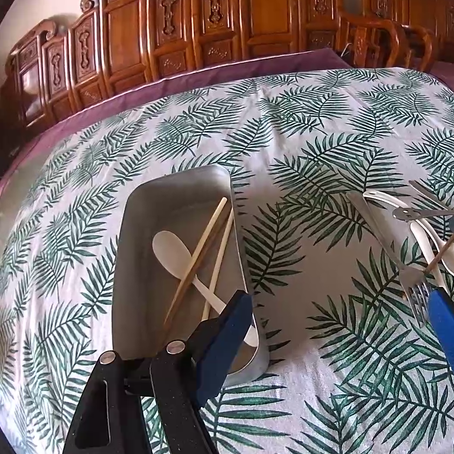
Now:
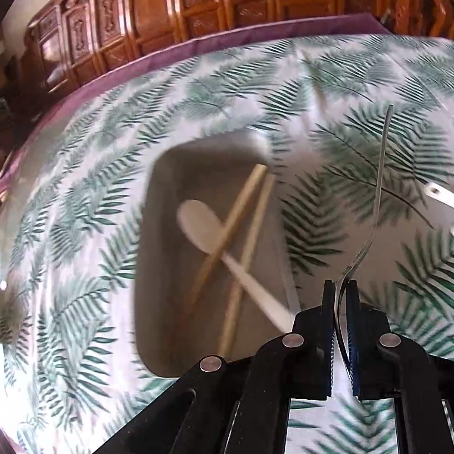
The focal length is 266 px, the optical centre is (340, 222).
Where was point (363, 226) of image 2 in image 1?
[319, 248]
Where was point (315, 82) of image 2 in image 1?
[274, 119]
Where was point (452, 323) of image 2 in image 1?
[410, 329]
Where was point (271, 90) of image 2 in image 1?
[233, 129]
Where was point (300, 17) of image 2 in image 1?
[264, 56]
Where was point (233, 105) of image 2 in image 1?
[199, 144]
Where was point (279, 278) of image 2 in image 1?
hidden
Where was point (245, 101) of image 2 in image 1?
[210, 140]
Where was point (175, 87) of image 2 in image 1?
[146, 127]
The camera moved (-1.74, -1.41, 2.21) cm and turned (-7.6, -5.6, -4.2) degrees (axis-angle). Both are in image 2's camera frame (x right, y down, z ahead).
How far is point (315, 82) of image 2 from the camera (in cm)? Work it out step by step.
Match in image 1: (274, 119)
Lens distortion: too large to triangulate
Depth by eye ≈ 37.4 cm
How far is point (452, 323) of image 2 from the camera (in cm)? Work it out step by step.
Match in image 1: (410, 329)
Lens distortion: too large to triangulate
Depth by eye ≈ 20.0 cm
